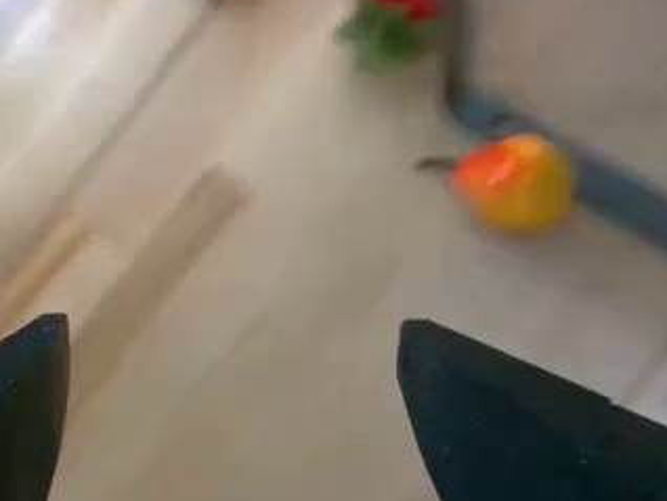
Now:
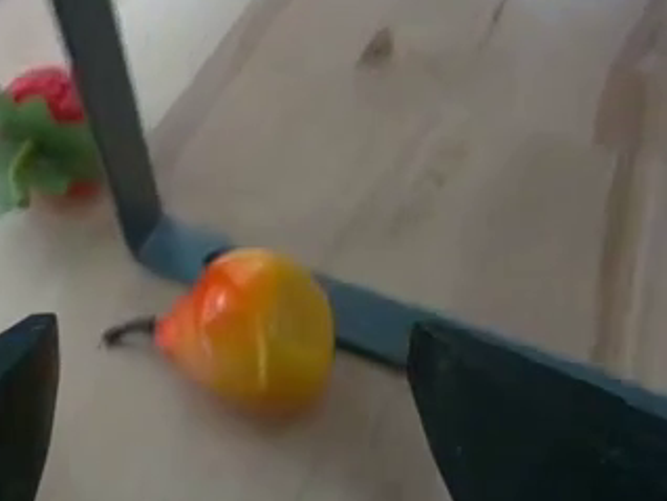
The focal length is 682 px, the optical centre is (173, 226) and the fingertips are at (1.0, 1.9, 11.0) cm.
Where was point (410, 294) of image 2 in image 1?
[640, 160]
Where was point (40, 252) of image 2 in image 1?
[379, 98]
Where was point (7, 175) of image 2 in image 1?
[363, 48]
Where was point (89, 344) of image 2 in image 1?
[403, 167]
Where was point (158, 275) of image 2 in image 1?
[459, 124]
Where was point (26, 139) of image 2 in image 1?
[379, 24]
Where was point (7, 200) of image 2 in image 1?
[361, 66]
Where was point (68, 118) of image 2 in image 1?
[418, 17]
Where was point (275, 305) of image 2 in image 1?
[533, 177]
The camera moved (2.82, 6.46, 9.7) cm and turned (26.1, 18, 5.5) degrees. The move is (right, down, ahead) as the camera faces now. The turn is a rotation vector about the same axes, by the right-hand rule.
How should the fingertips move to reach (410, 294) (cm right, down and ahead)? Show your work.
Same point in image 1: (640, 160)
Lens distortion: small
With the camera's turn undone = (640, 160) rotated by (-26.1, -18, -5.5) degrees = (392, 438)
Disparity in y = 438 - 294 = 144 px
Pixels from centre = 438 - 226 = 212 px
Depth = (focal length · move down - pixels from centre · move ahead) / disparity = (682 · 6.46 - 212 · 9.7) / 144 = (4405.72 - 2056.4) / 144 = 2349.32 / 144 = 16.3 cm
Right of the camera = (x - centre x) · depth / focal length = (410 - 173) · 16.3 / 682 = 5.7 cm
Down from the camera = (y - centre y) · depth / focal length = (294 - 226) · 16.3 / 682 = 1.6 cm
From the fingertips = (right, down, depth) - fingertips = (5.7, 1.6, 16.3) - (1.0, 1.9, 11.0) = (4.7, -0.3, 5.3) cm
Between the fingers? no
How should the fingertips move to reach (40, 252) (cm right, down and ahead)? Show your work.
Same point in image 1: (379, 98)
Lens distortion: small
With the camera's turn undone = (379, 98) rotated by (-26.1, -18, -5.5) degrees = (159, 407)
Disparity in y = 407 - 252 = 155 px
Pixels from centre = 407 - 226 = 181 px
Depth = (focal length · move down - pixels from centre · move ahead) / disparity = (682 · 6.46 - 181 · 9.7) / 155 = (4405.72 - 1755.7) / 155 = 2650.02 / 155 = 17.1 cm
Right of the camera = (x - centre x) · depth / focal length = (40 - 173) · 17.1 / 682 = -3.3 cm
Down from the camera = (y - centre y) · depth / focal length = (252 - 226) · 17.1 / 682 = 0.7 cm
From the fingertips = (right, down, depth) - fingertips = (-3.3, 0.7, 17.1) - (1.0, 1.9, 11.0) = (-4.3, -1.2, 6.1) cm
Between the fingers? no
